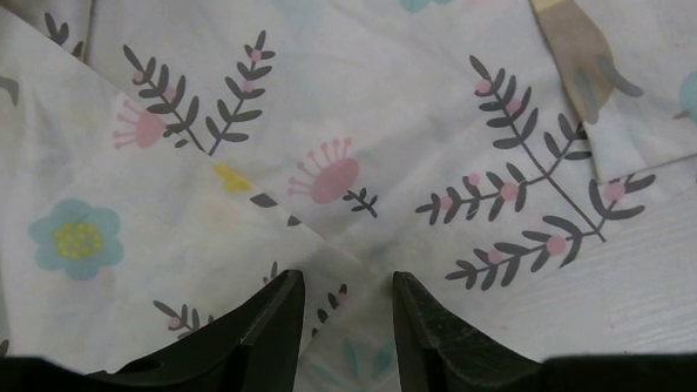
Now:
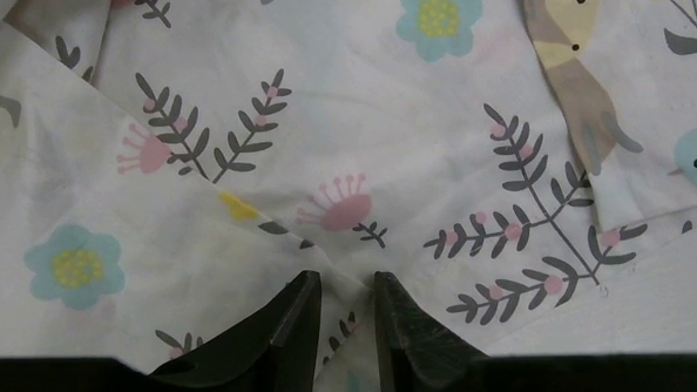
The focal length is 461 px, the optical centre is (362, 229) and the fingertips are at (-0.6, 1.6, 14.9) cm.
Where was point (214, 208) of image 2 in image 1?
[208, 180]
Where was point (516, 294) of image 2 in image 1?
[517, 256]
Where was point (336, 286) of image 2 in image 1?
[325, 260]
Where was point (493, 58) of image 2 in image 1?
[480, 3]
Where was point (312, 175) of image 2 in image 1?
[301, 141]
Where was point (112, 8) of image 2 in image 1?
out of view
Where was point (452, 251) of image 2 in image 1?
[447, 216]
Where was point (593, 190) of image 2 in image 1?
[590, 141]
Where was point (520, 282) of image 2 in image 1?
[520, 244]
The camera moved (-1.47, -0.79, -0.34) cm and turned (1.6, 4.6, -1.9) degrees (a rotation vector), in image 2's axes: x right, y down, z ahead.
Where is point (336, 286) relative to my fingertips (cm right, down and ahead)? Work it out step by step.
Match in image 1: (325, 260)
Lens distortion: small
Corrected for the turn = (325, 260) rotated by (-1.6, -4.6, 1.9) degrees = (286, 271)
Shift in x = 286 - 336 = -50 px
Pixels from centre = 286 - 362 = -76 px
Depth = (focal length * move right - pixels from centre * move ahead) / shift = (461 * (-1.47) - (-76) * (-0.34)) / (-50) = (-677.67 - 25.84) / (-50) = -703.51 / (-50) = 14.1 cm
Right of the camera = (x - centre x) * depth / focal length = (336 - 362) * 14.1 / 461 = -0.8 cm
Down from the camera = (y - centre y) * depth / focal length = (286 - 229) * 14.1 / 461 = 1.7 cm
Offset = (right, down, depth) - fingertips = (-0.8, 1.7, 14.1) - (-0.6, 1.6, 14.9) = (-0.2, 0.1, -0.8) cm
Between the fingers? yes
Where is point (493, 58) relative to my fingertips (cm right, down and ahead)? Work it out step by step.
Match in image 1: (480, 3)
Lens distortion: small
Corrected for the turn = (480, 3) rotated by (-1.6, -4.6, 1.9) degrees = (447, 26)
Shift in x = 447 - 493 = -46 px
Pixels from centre = 447 - 362 = 85 px
Depth = (focal length * move right - pixels from centre * move ahead) / shift = (461 * (-1.47) - 85 * (-0.34)) / (-46) = (-677.67 - (-28.9)) / (-46) = -648.77 / (-46) = 14.1 cm
Right of the camera = (x - centre x) * depth / focal length = (493 - 362) * 14.1 / 461 = 4.0 cm
Down from the camera = (y - centre y) * depth / focal length = (58 - 229) * 14.1 / 461 = -5.2 cm
Offset = (right, down, depth) - fingertips = (4.0, -5.2, 14.1) - (-0.6, 1.6, 14.9) = (4.6, -6.8, -0.8) cm
Between the fingers? no
